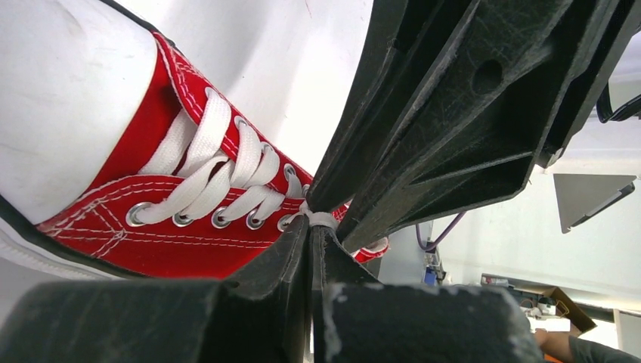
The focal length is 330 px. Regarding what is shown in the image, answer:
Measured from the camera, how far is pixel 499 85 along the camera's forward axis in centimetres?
9.1

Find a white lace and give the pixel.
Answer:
[321,219]

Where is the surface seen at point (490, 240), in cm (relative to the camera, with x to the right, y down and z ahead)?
(117.6, 39.3, 231.2)

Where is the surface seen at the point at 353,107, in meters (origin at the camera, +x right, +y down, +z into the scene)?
(0.011, -0.030, 0.127)

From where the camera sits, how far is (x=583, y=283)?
203.0 cm

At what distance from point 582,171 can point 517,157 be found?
323mm

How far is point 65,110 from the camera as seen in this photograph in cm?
8.3

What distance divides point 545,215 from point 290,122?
99.38 inches

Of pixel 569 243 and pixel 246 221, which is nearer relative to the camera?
pixel 246 221

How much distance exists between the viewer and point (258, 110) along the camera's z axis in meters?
0.218

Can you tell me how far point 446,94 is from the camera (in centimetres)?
10.1

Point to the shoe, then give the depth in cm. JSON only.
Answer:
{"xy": [151, 227], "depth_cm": 11.7}

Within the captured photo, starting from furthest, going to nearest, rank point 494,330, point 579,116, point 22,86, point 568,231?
point 568,231 → point 579,116 → point 22,86 → point 494,330

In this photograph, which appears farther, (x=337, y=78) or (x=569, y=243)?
(x=569, y=243)

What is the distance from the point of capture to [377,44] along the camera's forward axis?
118 millimetres

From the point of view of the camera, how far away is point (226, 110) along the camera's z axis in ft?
0.414

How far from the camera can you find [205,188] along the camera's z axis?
12.5cm

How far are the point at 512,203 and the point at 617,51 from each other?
2582mm

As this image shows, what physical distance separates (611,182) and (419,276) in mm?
465
